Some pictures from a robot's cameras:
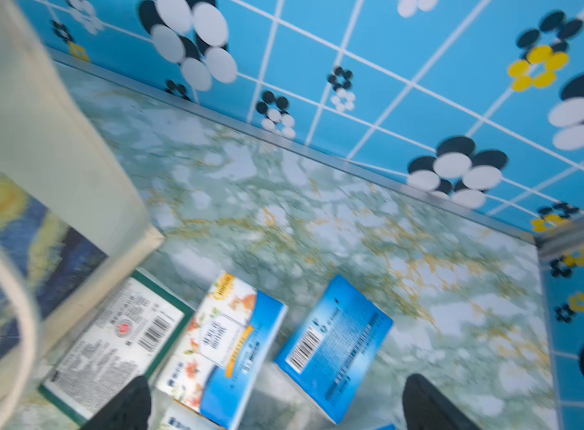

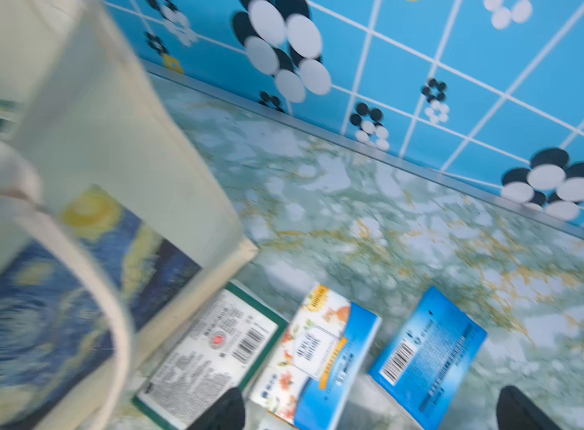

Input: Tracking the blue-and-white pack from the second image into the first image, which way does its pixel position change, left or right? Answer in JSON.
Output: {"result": "left"}
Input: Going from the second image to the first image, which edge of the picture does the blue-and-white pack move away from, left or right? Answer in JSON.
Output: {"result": "right"}
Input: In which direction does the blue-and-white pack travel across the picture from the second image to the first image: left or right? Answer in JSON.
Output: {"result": "left"}
